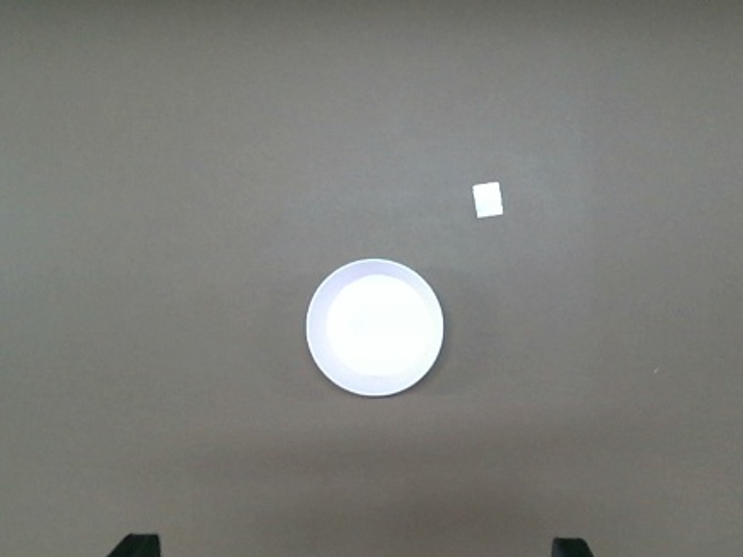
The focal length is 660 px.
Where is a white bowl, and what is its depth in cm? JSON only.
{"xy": [374, 326], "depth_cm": 61.4}
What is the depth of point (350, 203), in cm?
61.6
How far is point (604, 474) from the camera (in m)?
0.608
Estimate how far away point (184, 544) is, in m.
0.620
